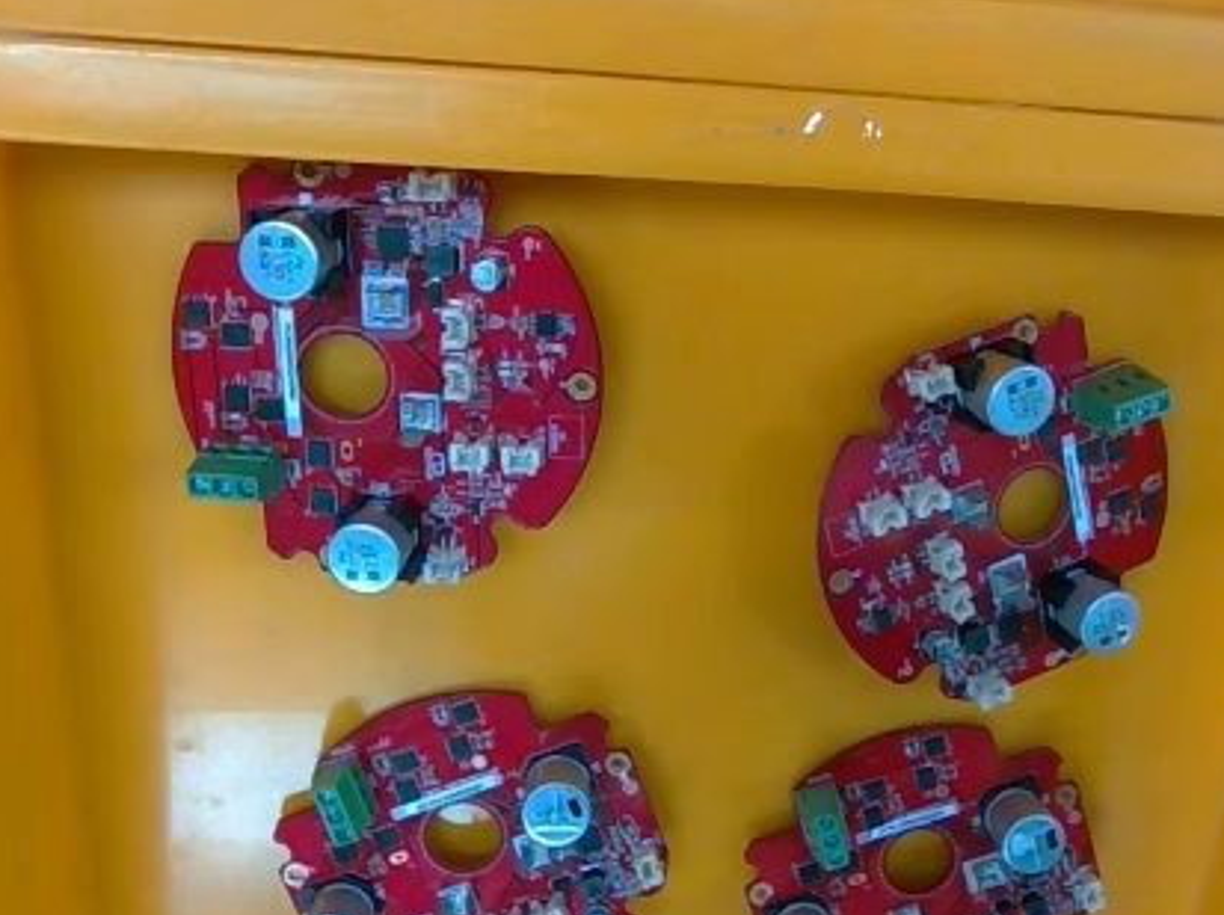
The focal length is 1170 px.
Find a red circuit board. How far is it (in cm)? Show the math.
Position in the image: (887, 599)
Edge pixels: (867, 663), (1103, 362)
Size in pixels = √((1103 − 867)² + (663 − 362)²) = 382 px
Physical size ≈ 8.8 cm
Depth = focal length × physical size / size in pixels = 1170 × 8.8 / 382 = 27.0 cm
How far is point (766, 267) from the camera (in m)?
0.25
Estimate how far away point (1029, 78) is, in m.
0.18
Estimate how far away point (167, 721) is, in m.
0.28
